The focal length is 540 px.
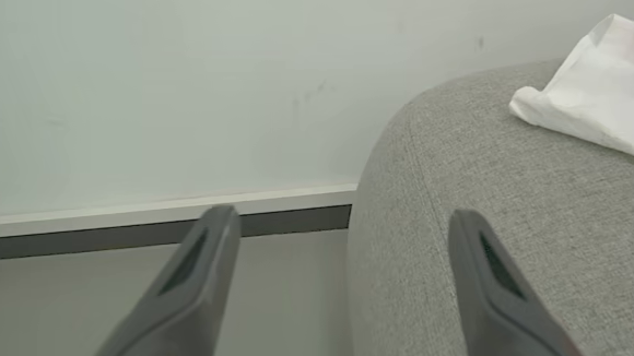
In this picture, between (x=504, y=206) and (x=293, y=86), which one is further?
(x=293, y=86)

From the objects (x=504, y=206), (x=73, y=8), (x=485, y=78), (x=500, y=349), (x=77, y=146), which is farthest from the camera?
(x=77, y=146)

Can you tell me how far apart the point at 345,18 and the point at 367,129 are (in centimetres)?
14.1

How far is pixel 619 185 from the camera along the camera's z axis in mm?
227

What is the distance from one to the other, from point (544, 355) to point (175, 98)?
0.586m

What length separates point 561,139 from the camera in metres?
0.262

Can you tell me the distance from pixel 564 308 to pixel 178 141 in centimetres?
53.0

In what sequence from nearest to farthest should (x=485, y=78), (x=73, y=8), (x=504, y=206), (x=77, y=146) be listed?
(x=504, y=206) → (x=485, y=78) → (x=73, y=8) → (x=77, y=146)

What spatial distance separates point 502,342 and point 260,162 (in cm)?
60.1

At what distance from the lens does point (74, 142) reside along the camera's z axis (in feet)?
2.097

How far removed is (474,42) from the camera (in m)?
0.585

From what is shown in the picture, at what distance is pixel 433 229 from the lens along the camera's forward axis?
0.260 meters

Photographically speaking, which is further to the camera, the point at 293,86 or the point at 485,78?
the point at 293,86

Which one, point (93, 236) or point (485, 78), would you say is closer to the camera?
point (485, 78)

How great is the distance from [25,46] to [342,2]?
334 mm

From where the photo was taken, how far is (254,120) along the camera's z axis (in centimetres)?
63.4

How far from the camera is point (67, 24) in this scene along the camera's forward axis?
1.827 ft

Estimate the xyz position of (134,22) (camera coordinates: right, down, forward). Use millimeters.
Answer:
(-187, -160, 558)

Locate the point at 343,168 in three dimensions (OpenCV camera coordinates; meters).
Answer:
(0.033, -0.011, 0.680)

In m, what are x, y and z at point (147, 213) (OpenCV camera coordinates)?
(-0.219, 0.046, 0.692)

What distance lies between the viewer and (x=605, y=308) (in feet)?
0.606

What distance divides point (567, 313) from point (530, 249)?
0.115 feet

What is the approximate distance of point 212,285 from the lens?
9.0 cm
